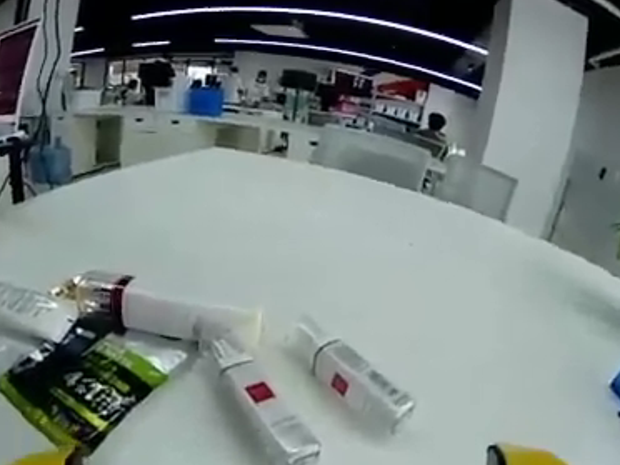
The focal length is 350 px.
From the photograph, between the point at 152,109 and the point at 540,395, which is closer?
the point at 540,395

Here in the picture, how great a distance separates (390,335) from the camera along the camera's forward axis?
13.28 inches

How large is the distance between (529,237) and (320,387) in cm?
104.0

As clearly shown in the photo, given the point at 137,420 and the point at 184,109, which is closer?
the point at 137,420

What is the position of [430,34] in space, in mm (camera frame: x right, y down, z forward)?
(1610, -2708, 3957)

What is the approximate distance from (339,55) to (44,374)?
576.9 cm

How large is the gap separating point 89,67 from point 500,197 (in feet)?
20.481

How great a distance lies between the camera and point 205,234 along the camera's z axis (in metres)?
0.485

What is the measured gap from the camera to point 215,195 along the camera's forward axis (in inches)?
26.34

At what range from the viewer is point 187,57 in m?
5.282

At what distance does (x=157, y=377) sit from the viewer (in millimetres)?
217

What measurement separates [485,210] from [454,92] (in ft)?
12.685

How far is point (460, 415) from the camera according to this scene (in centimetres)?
24.5

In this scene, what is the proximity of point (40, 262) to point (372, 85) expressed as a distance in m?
5.183

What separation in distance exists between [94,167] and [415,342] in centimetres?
403.4

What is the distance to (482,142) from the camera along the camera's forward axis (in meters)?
2.426

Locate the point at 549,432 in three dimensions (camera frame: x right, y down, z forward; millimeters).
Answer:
(232, 171, 233)

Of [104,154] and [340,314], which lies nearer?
[340,314]

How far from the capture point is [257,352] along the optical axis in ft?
0.910

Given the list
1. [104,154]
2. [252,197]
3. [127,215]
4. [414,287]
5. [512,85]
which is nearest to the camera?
[414,287]

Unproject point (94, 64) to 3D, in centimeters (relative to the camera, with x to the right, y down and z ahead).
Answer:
(-355.4, -312.0, 473.4)

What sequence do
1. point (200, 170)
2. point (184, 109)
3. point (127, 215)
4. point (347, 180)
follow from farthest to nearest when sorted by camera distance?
1. point (184, 109)
2. point (347, 180)
3. point (200, 170)
4. point (127, 215)

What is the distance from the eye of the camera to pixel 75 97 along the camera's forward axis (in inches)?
116.40
